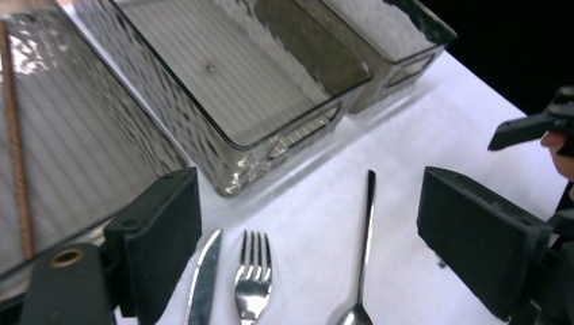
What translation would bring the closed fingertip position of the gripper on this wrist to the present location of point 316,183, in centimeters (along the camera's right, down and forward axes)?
(1.8, 1.2, 16.2)

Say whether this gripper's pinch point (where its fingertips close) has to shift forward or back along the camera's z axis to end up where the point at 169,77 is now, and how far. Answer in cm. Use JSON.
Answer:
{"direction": "forward", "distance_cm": 8.1}

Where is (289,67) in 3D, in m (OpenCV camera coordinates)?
(0.002, -0.108, 0.333)

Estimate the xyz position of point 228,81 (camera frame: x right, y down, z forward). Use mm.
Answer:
(-61, -84, 305)

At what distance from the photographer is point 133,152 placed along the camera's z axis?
0.774 ft

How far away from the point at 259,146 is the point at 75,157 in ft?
0.48

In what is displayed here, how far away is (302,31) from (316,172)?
5.60 inches

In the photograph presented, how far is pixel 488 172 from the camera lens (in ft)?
1.17

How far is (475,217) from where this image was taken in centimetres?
7.4

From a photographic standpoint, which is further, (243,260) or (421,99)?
(421,99)

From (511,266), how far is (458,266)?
0.02 metres

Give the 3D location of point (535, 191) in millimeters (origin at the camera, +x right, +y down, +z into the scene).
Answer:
(310, 36, 364)

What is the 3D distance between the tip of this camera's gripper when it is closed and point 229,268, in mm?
133

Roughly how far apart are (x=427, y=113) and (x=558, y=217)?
0.22 meters

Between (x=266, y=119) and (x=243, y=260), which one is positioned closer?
(x=243, y=260)

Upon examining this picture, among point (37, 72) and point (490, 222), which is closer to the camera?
point (490, 222)

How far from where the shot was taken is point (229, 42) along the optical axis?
13.33 inches

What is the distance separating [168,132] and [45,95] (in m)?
0.10

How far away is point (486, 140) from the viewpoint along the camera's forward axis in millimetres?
390

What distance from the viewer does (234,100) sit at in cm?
29.5

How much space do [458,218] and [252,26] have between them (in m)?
0.33

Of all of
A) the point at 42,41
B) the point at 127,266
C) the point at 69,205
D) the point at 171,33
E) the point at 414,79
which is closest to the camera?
the point at 127,266

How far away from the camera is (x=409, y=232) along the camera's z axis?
27.8cm

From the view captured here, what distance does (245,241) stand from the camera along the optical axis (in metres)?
0.22

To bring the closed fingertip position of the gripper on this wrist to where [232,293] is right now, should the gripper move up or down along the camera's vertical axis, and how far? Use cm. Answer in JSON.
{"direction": "down", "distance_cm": 8.5}

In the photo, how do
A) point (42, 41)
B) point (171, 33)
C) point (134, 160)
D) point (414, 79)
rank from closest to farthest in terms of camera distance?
point (134, 160) < point (42, 41) < point (171, 33) < point (414, 79)

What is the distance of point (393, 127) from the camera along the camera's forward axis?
0.35m
